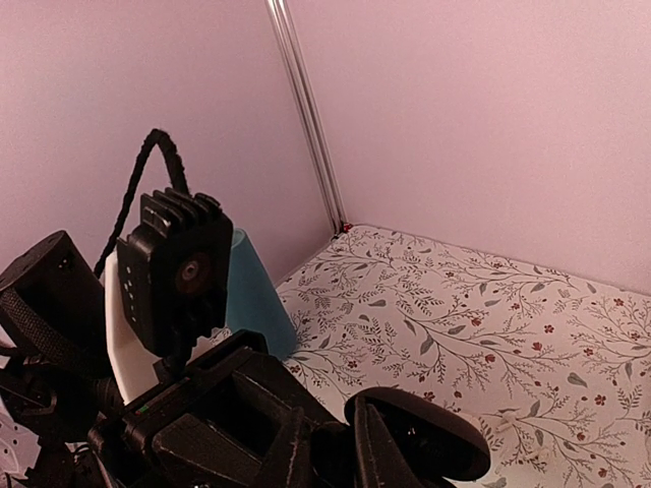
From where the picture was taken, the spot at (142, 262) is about 89 millimeters away.
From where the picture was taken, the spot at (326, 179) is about 826 millimeters away.
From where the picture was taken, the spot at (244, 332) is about 171 millimeters away.
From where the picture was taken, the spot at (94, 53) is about 420 millimeters away.
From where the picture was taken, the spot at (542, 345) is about 416 millimeters away.
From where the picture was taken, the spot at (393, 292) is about 609 millimeters away.
